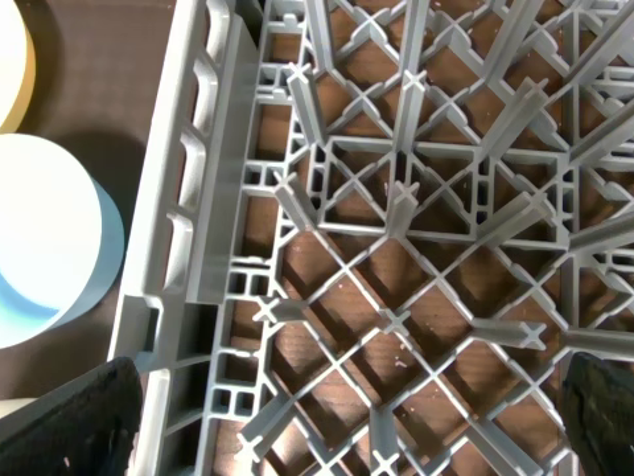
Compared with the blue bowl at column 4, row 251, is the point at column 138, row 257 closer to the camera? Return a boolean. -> true
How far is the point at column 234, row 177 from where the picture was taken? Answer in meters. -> Roughly 0.257 meters from the viewpoint.
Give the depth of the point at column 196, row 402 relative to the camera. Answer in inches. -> Depth: 9.8 inches.
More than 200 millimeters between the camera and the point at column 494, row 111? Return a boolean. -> true
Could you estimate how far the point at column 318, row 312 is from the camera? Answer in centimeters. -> That's 26.5 centimeters.
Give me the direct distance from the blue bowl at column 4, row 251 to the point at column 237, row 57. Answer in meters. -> About 0.198 meters apart.
